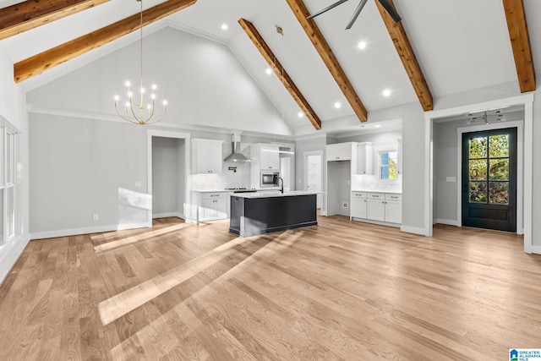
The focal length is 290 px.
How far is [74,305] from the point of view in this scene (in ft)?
9.32

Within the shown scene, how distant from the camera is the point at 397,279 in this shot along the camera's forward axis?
3543mm

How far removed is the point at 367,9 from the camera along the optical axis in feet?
16.4

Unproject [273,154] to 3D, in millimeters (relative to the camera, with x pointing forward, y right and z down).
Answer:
(8961, 92, -819)

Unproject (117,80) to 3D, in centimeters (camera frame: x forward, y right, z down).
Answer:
(617, -330, -215)

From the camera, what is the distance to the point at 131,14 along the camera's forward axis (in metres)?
5.10

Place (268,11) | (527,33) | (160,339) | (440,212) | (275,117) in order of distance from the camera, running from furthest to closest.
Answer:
(275,117)
(440,212)
(268,11)
(527,33)
(160,339)

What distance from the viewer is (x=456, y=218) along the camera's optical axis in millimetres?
7199

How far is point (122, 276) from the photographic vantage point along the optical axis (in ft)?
11.9

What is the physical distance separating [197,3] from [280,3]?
1720mm

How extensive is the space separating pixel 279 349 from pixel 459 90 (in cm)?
574

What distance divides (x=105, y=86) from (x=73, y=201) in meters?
2.50

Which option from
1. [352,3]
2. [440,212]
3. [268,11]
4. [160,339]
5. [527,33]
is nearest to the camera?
[160,339]

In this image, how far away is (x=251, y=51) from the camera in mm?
7586

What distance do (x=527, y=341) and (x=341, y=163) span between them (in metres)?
7.05

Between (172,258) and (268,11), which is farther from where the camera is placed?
(268,11)

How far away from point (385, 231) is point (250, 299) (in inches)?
182

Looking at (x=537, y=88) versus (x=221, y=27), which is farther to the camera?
(x=221, y=27)

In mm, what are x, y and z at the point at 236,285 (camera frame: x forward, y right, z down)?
(3344, -399, 1222)

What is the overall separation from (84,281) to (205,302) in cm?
168

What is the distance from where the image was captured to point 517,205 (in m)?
6.15

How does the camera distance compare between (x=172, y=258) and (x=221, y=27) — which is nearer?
(x=172, y=258)

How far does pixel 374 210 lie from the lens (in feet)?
24.8
